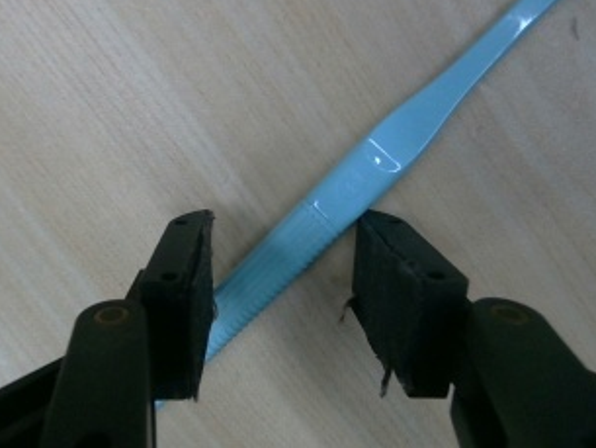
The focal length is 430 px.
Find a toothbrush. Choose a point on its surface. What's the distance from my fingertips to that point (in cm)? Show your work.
Where the fingertips would meet: at (288, 242), depth ≈ 11.4 cm
Toothbrush: at (380, 159), depth ≈ 10.1 cm
Forward = object depth - fingertip depth = 10.1 - 11.4 = -1.3 cm
Right of the fingertips ≈ 2.1 cm
Down from the fingertips ≈ -2.0 cm
Straight-line distance = sqrt(forward^2 + right^2 + down^2) = sqrt((-1.3)^2 + 2.1^2 + (-2.0)^2) = 3.2 cm
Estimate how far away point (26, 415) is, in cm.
6.0
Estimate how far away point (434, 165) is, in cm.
10.2
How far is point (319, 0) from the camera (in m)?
0.097
